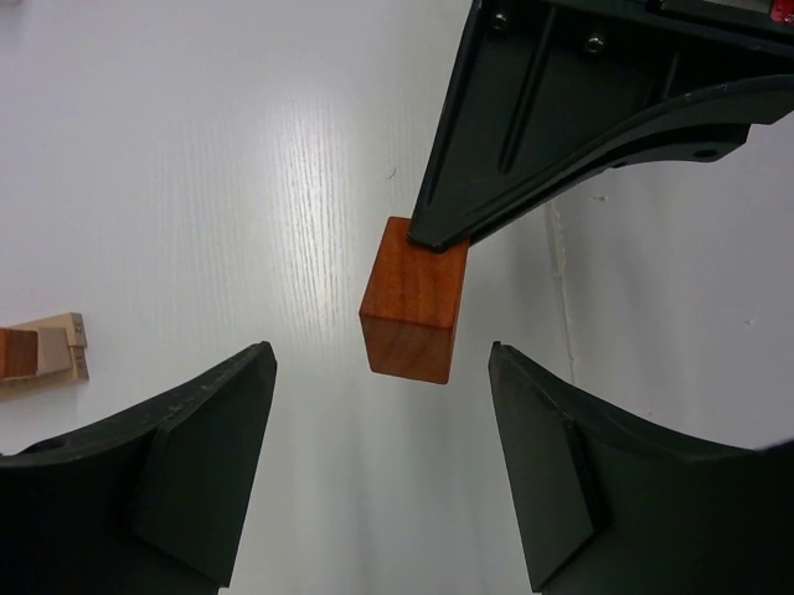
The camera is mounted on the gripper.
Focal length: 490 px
<question>How far is the brown block at pixel (414,288) in front of your fingers, counting only the direction they point (cm)?</question>
<answer>Approximately 1.8 centimetres.</answer>
<question>If I wanted my jaws lined up with the brown block at pixel (414,288), how far would I slide sideways (cm)?</question>
<answer>Right by 1.1 centimetres.</answer>
